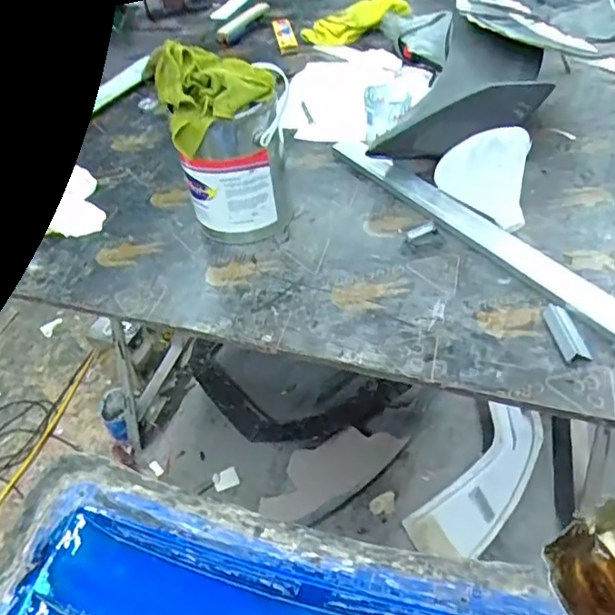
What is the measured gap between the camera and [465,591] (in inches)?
22.00

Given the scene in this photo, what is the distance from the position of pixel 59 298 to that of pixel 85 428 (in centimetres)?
101.2

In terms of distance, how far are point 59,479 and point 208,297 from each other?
30.5 cm

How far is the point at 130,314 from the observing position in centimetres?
81.9

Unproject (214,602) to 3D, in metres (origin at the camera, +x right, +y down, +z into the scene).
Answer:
(-0.098, 0.313, 0.599)

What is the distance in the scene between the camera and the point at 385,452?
157.4 cm

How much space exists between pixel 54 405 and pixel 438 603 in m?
1.601

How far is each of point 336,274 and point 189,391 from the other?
3.502ft

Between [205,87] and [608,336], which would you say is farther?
[205,87]

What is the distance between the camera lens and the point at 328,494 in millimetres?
1550

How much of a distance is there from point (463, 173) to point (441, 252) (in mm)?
142

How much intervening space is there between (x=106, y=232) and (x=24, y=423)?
1.084m

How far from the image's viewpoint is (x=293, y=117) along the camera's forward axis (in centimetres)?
123.6

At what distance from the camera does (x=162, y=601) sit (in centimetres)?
59.4

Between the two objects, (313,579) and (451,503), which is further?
(451,503)

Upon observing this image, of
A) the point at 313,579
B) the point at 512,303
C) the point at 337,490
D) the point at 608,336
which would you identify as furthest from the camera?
the point at 337,490

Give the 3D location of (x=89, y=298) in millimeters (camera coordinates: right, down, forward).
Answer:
(-333, -14, 861)

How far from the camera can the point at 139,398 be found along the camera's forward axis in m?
1.715

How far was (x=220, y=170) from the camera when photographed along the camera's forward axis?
832 millimetres

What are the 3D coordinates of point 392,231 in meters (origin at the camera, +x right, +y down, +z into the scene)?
(0.135, -0.121, 0.887)

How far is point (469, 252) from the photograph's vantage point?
0.825 meters

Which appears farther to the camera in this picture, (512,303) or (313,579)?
(512,303)

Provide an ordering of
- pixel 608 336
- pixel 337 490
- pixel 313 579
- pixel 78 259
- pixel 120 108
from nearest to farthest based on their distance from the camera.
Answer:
pixel 313 579 < pixel 608 336 < pixel 78 259 < pixel 120 108 < pixel 337 490
